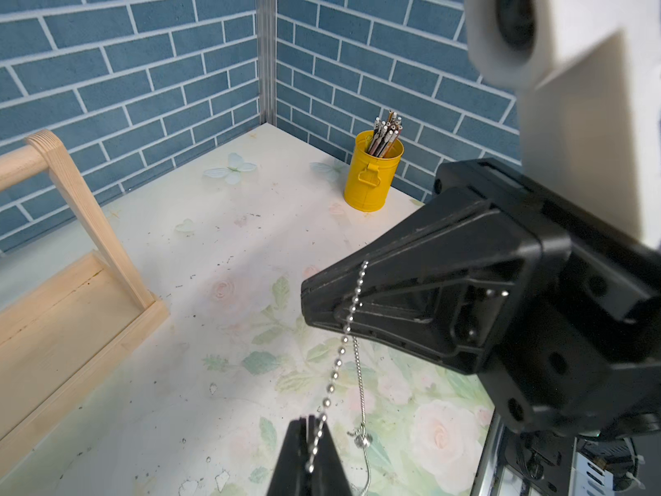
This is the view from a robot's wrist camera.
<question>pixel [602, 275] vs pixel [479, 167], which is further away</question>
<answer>Pixel [479, 167]</answer>
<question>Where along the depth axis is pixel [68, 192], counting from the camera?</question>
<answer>21.8 centimetres</answer>
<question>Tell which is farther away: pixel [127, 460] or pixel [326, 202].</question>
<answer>Pixel [326, 202]</answer>
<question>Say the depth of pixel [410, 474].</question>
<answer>31.5 centimetres</answer>
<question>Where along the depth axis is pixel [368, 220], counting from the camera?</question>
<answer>57.6 centimetres</answer>
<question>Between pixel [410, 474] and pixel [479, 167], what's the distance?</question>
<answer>33.5 centimetres</answer>
